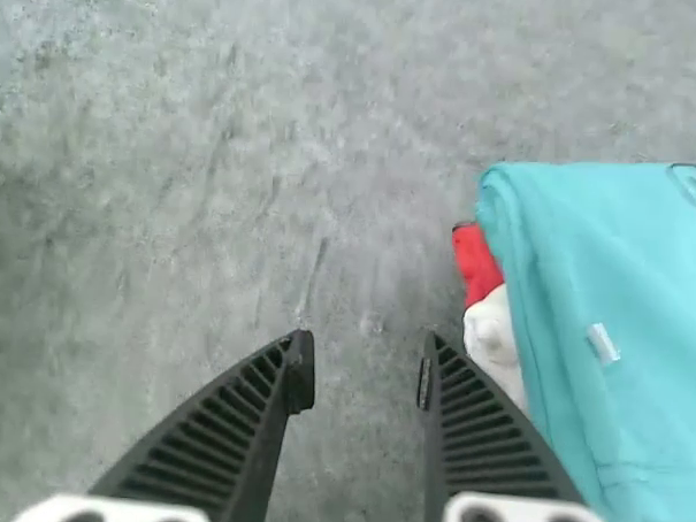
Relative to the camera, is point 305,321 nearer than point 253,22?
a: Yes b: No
a
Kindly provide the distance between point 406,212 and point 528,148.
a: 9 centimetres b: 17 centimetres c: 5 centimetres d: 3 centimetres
a
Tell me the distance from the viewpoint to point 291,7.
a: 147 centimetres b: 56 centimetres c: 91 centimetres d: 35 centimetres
d
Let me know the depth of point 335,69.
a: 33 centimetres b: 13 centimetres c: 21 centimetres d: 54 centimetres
a
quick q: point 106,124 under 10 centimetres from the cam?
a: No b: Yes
a
